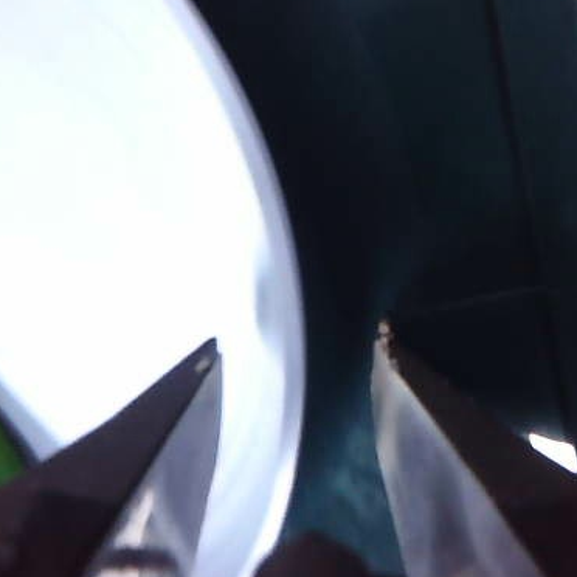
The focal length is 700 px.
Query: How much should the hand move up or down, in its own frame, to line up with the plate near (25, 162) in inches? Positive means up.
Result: 0.9
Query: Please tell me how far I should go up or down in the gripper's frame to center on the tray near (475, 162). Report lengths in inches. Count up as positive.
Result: 1.5
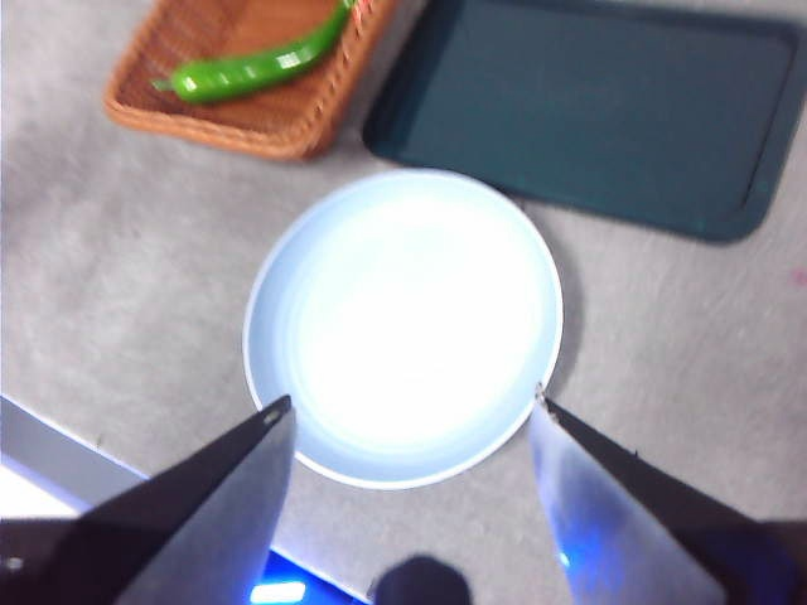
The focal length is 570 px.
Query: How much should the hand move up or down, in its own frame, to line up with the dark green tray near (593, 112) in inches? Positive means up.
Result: 2.0
